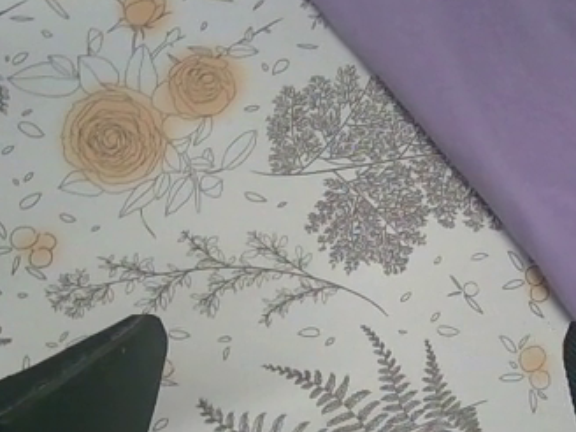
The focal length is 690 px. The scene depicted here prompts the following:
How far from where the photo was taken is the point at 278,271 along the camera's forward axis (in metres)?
0.282

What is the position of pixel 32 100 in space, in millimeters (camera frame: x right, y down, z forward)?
(-98, -44, 280)

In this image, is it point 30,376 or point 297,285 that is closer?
point 30,376

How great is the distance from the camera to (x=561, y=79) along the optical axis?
30.6 centimetres

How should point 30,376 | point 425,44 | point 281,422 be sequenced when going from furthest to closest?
point 425,44 > point 281,422 > point 30,376

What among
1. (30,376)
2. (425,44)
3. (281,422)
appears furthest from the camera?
(425,44)

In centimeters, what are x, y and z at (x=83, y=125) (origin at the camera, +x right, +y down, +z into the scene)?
(-7.9, -3.5, 28.1)

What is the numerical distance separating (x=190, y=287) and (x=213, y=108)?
0.073m

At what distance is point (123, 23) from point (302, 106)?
0.078 m

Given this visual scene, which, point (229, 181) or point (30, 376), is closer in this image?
point (30, 376)

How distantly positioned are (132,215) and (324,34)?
0.363ft

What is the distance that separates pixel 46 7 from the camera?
28.6 cm

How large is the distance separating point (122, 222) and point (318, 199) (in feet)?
0.257

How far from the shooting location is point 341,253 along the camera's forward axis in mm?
286

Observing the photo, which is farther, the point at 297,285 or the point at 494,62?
the point at 494,62

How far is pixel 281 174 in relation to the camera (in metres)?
0.288

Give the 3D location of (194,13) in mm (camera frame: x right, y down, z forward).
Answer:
(-38, -83, 293)

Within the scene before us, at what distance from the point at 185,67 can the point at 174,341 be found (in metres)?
0.110

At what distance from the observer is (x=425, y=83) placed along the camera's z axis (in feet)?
0.980

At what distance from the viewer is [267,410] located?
27.3 cm

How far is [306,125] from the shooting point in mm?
292

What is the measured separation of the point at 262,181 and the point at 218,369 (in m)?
0.077

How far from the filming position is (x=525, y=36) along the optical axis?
30.6cm
